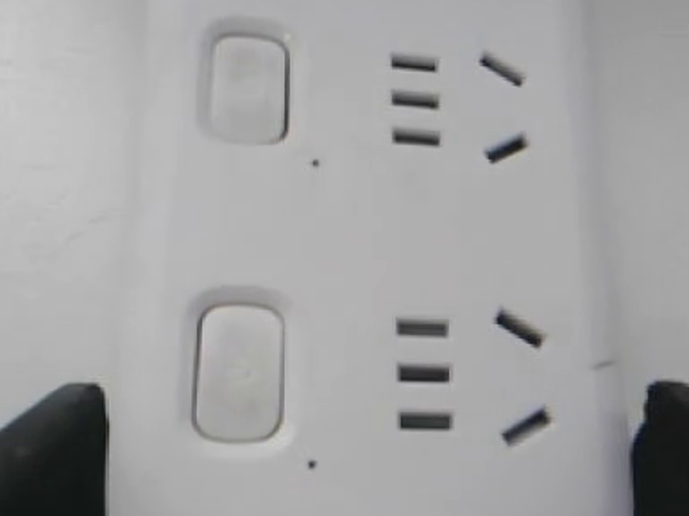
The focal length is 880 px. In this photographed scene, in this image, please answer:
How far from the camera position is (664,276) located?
159 millimetres

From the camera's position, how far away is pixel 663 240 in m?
0.161

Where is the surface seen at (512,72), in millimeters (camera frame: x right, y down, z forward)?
(26, -29, 138)

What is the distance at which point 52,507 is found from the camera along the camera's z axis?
0.102m

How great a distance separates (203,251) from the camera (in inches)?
4.75

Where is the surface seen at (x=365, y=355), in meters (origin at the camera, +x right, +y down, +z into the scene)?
(0.003, 0.013, 0.120)

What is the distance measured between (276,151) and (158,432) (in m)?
0.042

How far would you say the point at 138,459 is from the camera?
0.370 feet

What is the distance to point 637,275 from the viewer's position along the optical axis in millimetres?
159

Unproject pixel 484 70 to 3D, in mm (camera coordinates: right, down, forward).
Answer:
(22, -29, 136)

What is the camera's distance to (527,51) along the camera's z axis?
5.45 inches

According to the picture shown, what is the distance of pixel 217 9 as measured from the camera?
0.430ft

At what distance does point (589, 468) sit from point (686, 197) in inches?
2.66

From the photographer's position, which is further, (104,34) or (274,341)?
(104,34)

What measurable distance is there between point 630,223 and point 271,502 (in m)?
0.087

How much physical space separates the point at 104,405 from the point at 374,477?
3.8cm

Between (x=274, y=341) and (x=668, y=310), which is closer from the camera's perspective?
(x=274, y=341)

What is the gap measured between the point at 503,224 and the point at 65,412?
0.065 m

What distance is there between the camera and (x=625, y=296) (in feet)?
0.515

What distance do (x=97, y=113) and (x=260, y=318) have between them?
0.054m

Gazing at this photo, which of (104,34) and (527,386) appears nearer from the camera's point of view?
(527,386)
